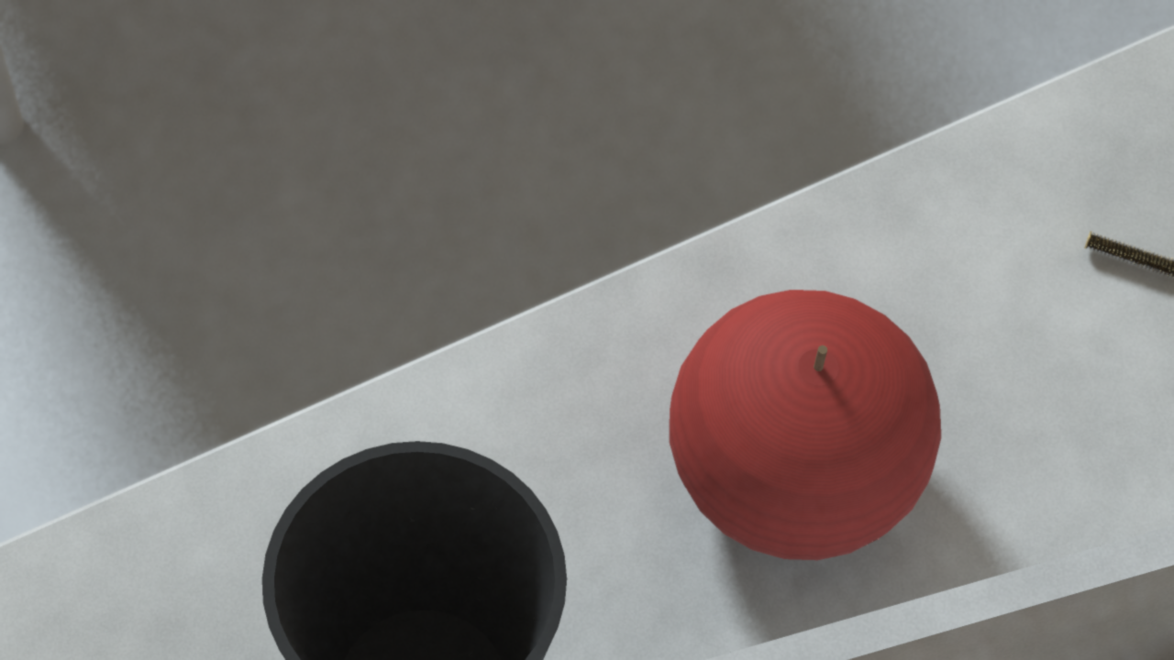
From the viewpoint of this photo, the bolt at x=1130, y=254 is 30.7 inches away.
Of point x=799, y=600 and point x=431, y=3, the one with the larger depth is point x=431, y=3.
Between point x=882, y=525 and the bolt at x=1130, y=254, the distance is 5.4 inches.
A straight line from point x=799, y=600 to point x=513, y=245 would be 34.3 inches long.
